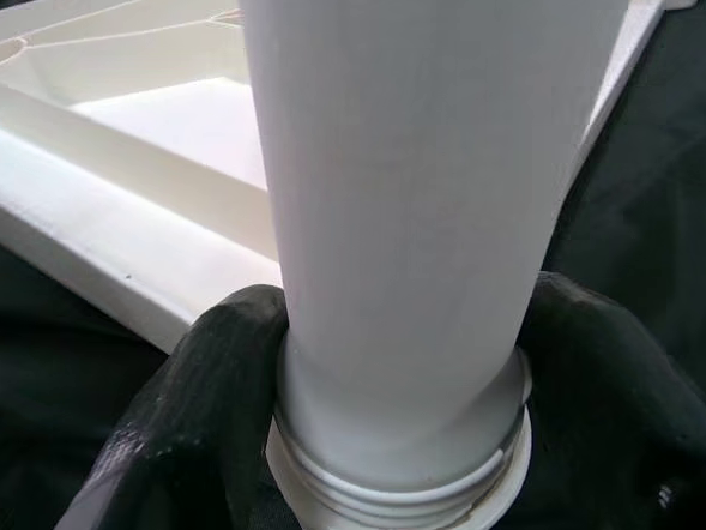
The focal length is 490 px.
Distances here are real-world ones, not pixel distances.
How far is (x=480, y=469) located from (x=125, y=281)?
110 millimetres

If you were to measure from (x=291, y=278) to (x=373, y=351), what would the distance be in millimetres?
15

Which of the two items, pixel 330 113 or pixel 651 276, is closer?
pixel 330 113

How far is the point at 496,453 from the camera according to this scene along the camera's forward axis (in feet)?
0.243

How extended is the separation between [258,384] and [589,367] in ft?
0.150

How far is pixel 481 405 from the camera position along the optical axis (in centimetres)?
7.1

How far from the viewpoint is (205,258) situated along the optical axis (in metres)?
0.148

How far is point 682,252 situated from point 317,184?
173 mm

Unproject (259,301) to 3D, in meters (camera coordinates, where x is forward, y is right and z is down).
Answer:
(0.079, -0.015, 0.006)

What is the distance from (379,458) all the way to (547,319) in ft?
0.108

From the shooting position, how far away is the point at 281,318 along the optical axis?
0.256 feet

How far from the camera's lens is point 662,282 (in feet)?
0.536

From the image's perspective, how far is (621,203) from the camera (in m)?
0.195

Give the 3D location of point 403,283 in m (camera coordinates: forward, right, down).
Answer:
(0.057, 0.006, 0.002)

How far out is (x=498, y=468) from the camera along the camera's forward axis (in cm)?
7.5

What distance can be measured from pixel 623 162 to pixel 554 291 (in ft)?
0.581

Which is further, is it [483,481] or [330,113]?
[483,481]

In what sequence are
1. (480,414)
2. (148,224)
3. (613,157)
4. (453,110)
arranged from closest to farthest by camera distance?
(453,110) → (480,414) → (148,224) → (613,157)

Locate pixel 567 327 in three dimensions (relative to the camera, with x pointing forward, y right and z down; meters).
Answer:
(0.069, 0.031, 0.009)

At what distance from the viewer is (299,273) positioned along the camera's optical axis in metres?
0.063

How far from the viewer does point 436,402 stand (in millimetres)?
68

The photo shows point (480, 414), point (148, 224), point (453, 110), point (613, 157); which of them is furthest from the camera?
point (613, 157)

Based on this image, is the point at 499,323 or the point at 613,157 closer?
the point at 499,323
